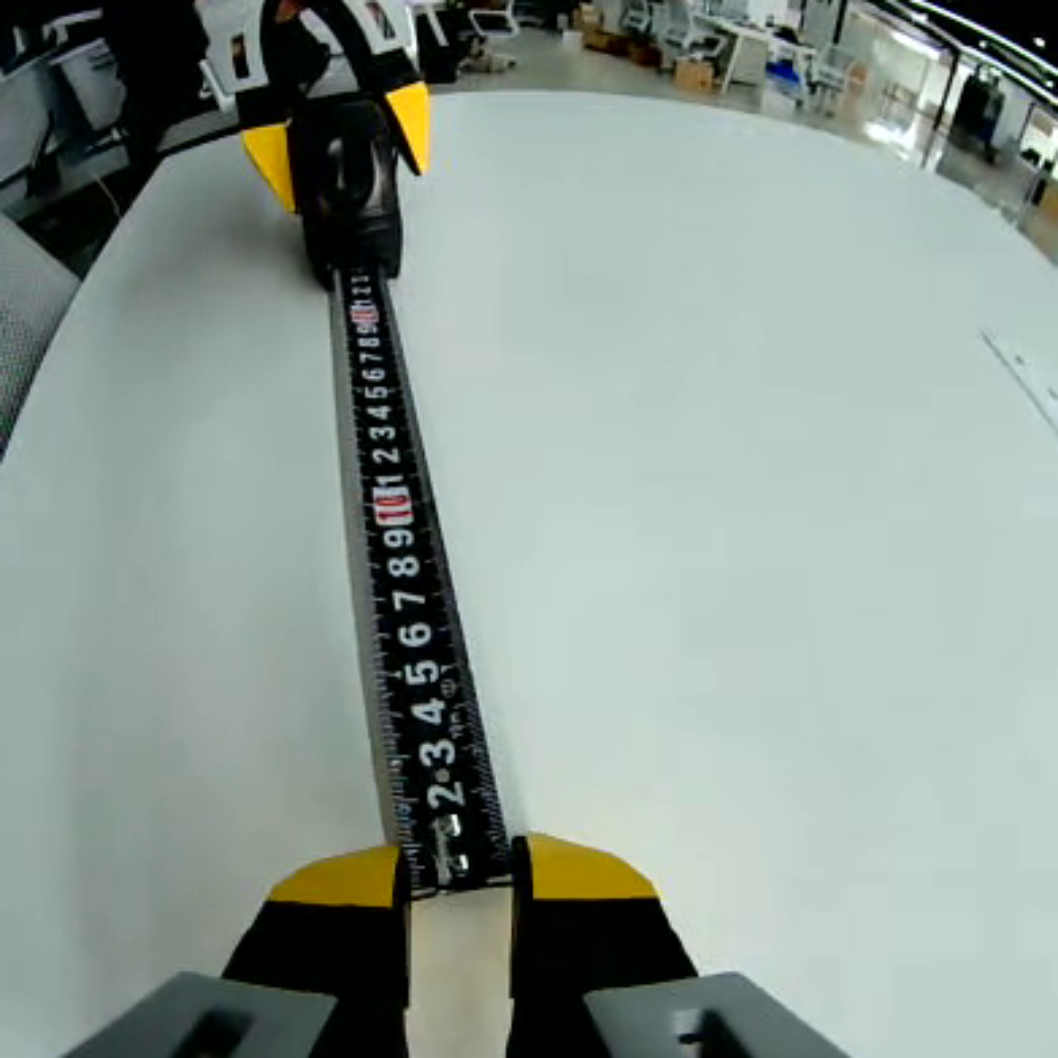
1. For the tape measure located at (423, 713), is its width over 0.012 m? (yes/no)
Yes
